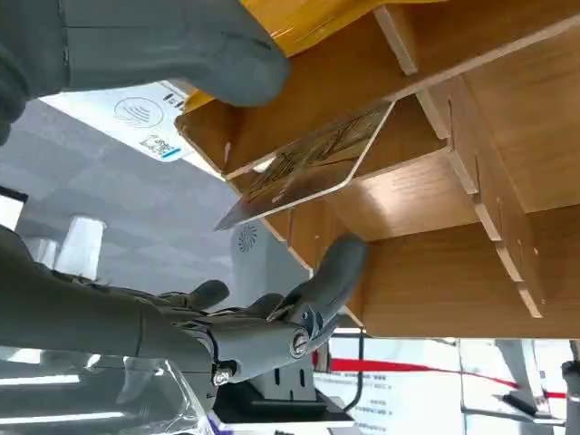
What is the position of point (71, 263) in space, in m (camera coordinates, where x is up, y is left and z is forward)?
(-0.333, 1.586, 2.709)

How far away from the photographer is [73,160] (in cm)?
192.2

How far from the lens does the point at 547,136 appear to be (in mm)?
168

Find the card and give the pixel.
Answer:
(307,165)

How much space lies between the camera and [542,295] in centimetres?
18.4

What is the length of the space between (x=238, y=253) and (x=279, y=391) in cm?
44.4

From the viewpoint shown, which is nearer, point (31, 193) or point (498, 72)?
point (498, 72)

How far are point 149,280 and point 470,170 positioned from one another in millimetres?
4541

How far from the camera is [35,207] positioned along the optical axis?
268.7cm

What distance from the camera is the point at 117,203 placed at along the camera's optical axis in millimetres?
2452

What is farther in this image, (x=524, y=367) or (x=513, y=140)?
(x=524, y=367)

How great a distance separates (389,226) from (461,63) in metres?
0.14

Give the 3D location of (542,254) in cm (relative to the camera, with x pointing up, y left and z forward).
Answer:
(-1.7, -11.7, 19.2)

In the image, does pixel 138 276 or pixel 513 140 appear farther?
pixel 138 276

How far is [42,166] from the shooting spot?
2011 millimetres

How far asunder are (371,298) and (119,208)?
2.60m

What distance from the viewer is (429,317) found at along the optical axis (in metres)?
0.22

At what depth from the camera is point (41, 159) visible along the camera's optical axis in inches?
76.78
